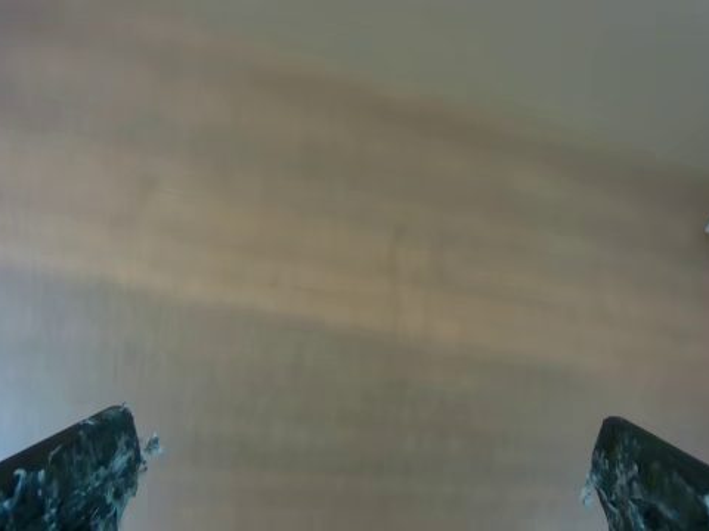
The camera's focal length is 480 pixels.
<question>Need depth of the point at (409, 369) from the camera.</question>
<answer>about 26.5 cm</answer>
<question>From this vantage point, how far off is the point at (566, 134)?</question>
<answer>about 59.8 cm</answer>
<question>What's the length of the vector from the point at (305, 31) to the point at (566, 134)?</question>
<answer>about 34.4 cm</answer>
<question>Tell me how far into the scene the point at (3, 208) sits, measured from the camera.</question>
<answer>about 26.7 cm</answer>
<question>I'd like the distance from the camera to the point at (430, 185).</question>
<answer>about 41.2 cm</answer>
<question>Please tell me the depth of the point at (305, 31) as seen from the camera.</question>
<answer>about 53.3 cm</answer>
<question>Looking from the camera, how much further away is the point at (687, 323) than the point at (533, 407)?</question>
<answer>about 10.4 cm</answer>
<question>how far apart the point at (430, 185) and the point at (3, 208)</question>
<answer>about 29.7 cm</answer>
